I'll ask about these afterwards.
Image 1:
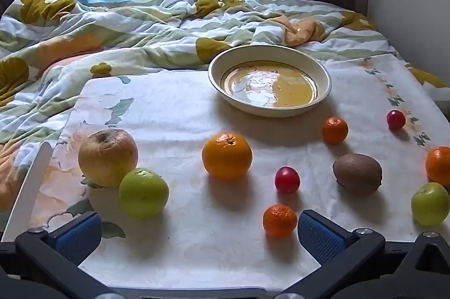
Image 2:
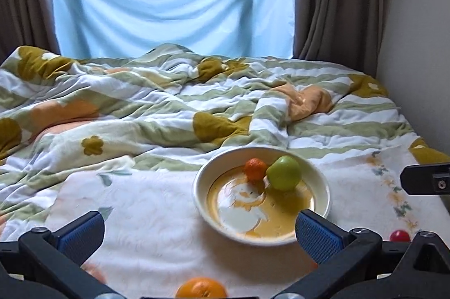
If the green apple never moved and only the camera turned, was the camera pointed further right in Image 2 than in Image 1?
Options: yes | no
no
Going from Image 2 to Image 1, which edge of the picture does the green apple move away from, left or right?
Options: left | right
right
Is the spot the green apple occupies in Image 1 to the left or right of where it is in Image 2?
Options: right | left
left
